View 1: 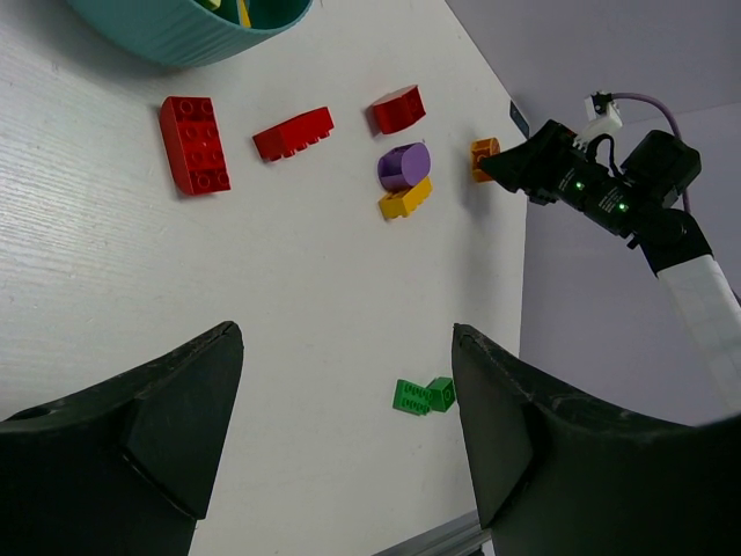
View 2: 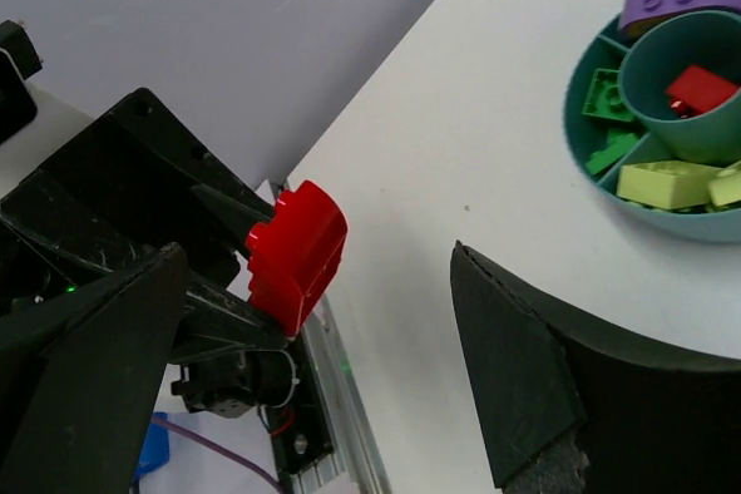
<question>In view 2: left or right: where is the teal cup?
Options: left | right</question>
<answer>right</answer>
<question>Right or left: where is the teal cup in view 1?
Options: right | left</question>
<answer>left</answer>
